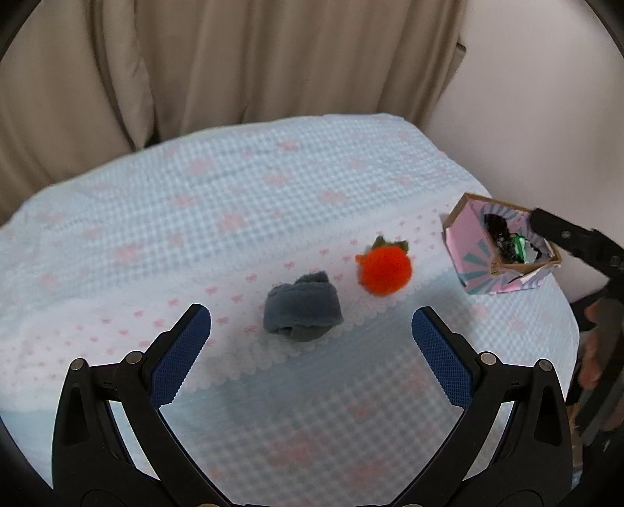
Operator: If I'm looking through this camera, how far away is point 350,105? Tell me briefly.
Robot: Looks like 77.4 centimetres.
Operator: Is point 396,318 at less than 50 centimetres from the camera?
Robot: Yep
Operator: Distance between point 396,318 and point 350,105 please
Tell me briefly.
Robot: Somewhere around 76.2 centimetres.
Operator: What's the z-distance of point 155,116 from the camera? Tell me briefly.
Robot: Looks like 51.0 centimetres.
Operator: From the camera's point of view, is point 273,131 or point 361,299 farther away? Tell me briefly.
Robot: Point 273,131 is more distant.
